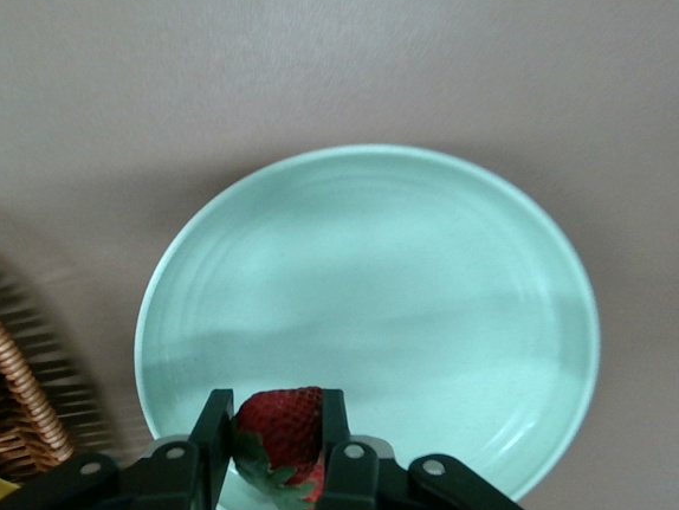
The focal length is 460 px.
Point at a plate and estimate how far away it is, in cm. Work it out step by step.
Location: (390, 273)
Opposite edges: (155, 269), (598, 346)
Size in pixels = sqrt((598 - 155)^2 + (346 - 269)^2) = 450 px
Physical size ≈ 18.6 cm
Distance = focal length * physical size / size in pixels = 460 * 18.6 / 450 = 19.0 cm
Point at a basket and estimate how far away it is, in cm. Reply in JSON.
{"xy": [23, 444], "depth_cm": 22.8}
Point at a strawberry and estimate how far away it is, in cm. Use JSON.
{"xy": [278, 421], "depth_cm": 14.1}
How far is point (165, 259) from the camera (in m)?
0.18
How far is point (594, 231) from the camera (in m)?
0.20
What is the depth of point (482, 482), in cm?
10.4
